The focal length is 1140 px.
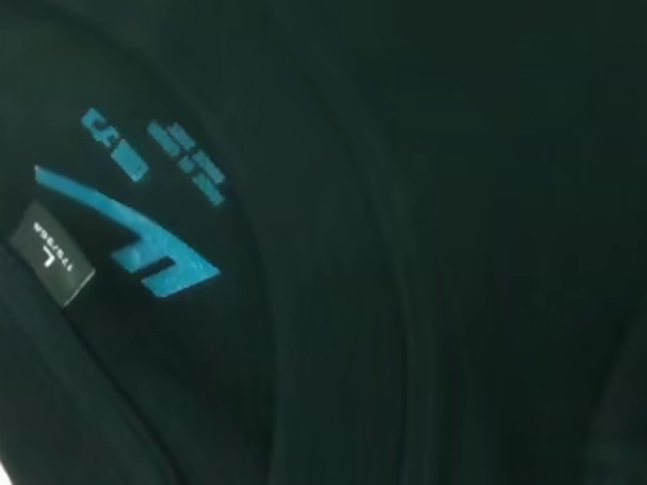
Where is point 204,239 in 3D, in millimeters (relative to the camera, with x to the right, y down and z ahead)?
(-22, -1, 215)

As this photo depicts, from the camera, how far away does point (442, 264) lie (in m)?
0.208

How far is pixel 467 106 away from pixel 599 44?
0.027 metres

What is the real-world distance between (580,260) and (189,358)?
0.074 metres

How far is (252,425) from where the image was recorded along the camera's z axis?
21.1 cm

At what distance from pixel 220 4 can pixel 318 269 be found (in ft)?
0.174

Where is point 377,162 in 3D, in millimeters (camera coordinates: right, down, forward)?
(10, -15, 211)

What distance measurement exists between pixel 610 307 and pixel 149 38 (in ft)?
0.326

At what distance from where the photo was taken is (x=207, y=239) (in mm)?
214

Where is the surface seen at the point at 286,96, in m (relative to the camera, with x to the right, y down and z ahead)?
(-0.007, -0.027, 0.214)

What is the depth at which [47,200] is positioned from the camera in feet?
0.715

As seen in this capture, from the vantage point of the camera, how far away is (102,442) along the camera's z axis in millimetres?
213

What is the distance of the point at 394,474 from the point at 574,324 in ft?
0.140

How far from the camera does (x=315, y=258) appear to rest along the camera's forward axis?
211 millimetres

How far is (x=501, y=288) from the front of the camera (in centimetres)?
20.7

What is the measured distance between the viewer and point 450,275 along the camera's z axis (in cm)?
20.8

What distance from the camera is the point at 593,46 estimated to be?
0.207m
